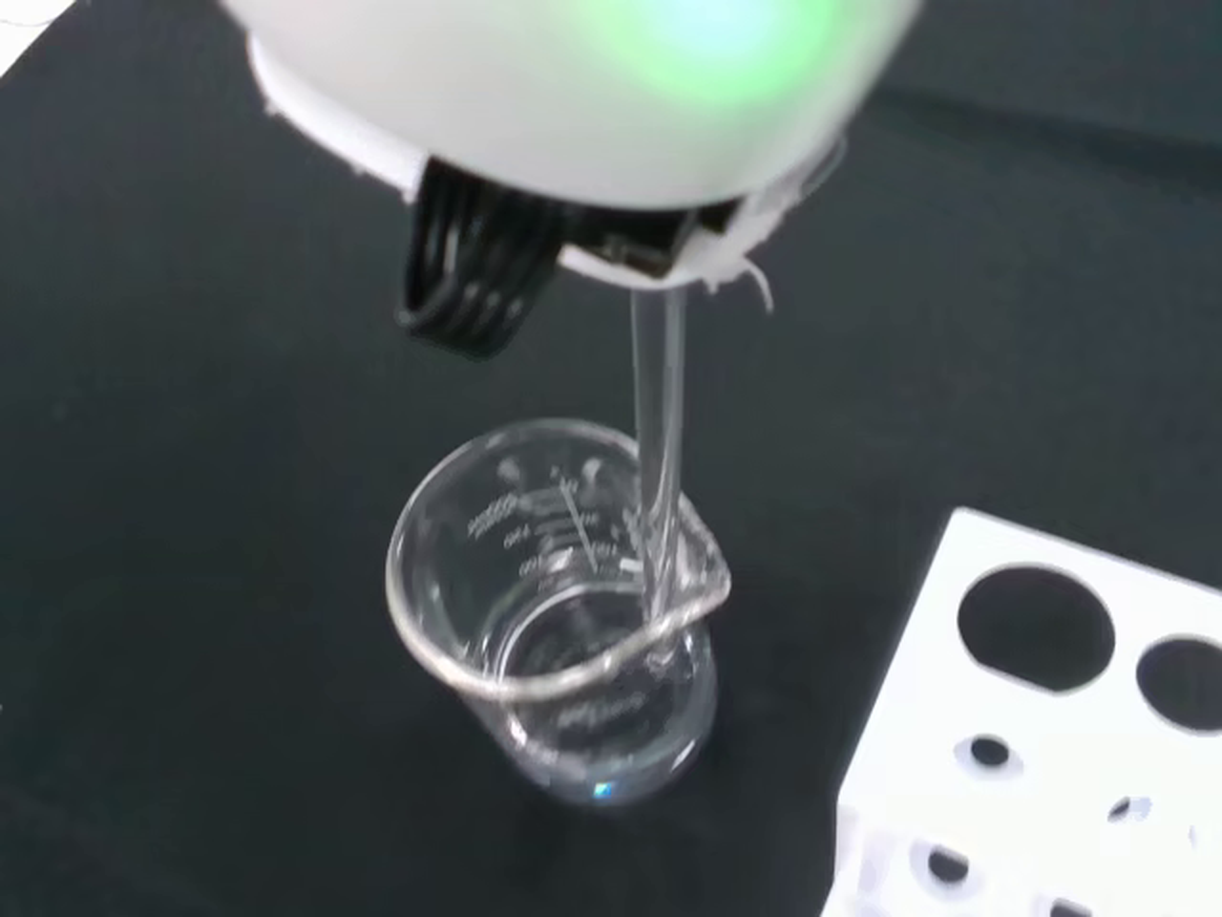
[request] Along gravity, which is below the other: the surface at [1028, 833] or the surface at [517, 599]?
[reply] The surface at [517, 599] is lower.
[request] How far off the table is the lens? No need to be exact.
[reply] It's 32 cm up.
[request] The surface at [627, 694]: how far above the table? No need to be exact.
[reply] Its height is 7 cm.
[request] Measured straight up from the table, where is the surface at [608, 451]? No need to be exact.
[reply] Its height is 9 cm.
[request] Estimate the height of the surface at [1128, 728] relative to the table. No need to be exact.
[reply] It's 9 cm up.
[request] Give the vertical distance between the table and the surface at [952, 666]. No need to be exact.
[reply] It's 9 cm up.
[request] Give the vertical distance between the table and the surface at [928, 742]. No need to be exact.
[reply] Its height is 9 cm.
